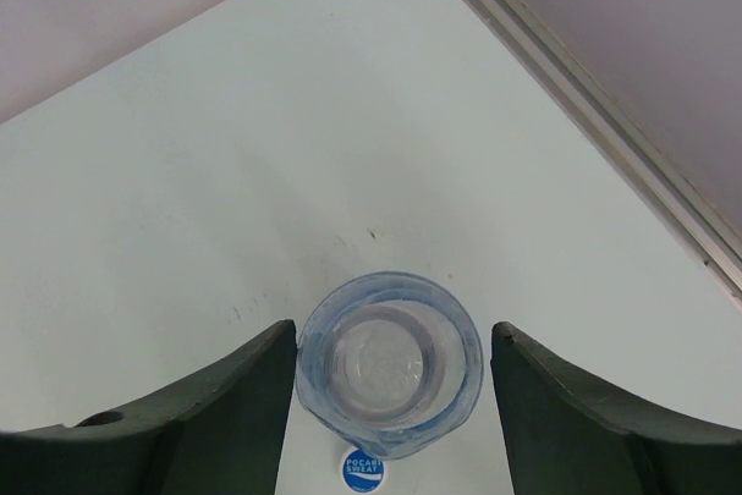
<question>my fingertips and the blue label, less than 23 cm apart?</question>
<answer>Yes</answer>
